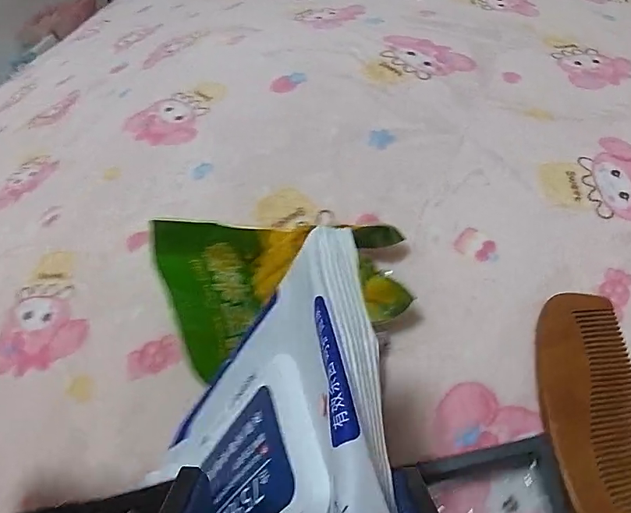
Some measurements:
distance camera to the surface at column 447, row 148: 30.7 cm.
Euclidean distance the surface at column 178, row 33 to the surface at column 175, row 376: 51.1 cm.
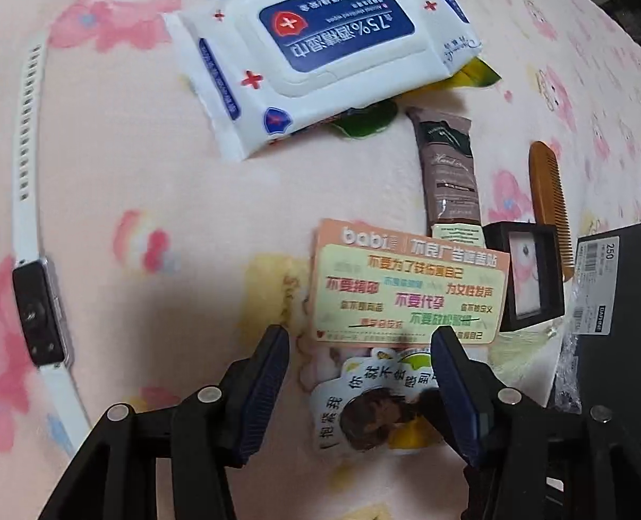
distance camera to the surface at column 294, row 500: 13.2 cm.
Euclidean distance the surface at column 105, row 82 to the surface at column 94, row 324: 10.1 cm.
